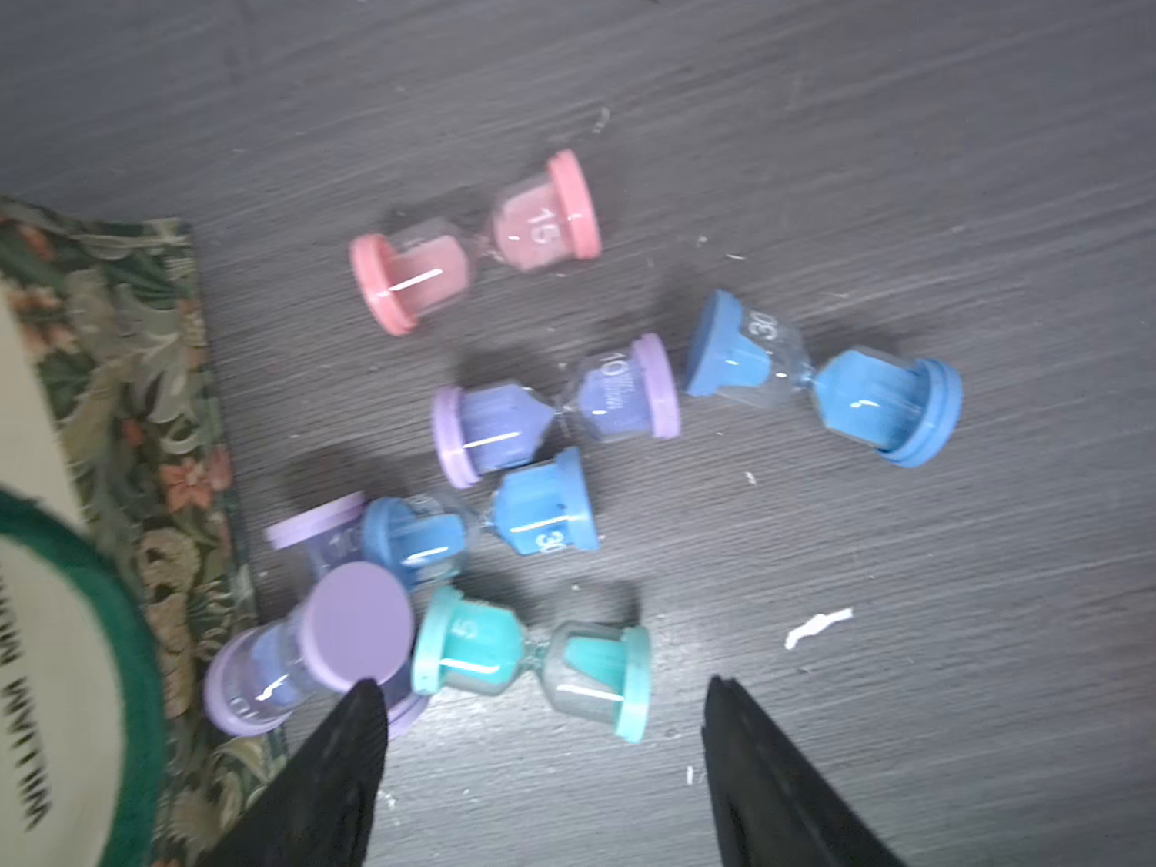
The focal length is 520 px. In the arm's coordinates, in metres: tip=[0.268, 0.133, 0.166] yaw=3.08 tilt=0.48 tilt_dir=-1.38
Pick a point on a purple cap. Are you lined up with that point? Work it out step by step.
Purple cap: pixel (650, 355)
Spot straight below the gripper: (608, 519)
Error right in the picture ≈ 0.019 m
Error up in the picture ≈ 0.071 m
Picture right, in the arm's axes = (cos(yaw), sin(yaw)) = (cos(3.08), sin(3.08)) = (-0.998, 0.062)
Picture up, in the arm's axes = (-sin(yaw), cos(yaw)) = (-0.062, -0.998)
Move = error right × picture right + error up × picture up = 0.019 × (-0.998, 0.062) + 0.071 × (-0.062, -0.998) = (-0.023, -0.070) m
New position = tip + move = (0.268, 0.133) + (-0.023, -0.070) = (0.245, 0.063) m
Distance to move = √((-0.023)² + (-0.070)²) = 0.074 m
Lined up (within 0.02 m)? 0.074 ≥ 0.02, so no
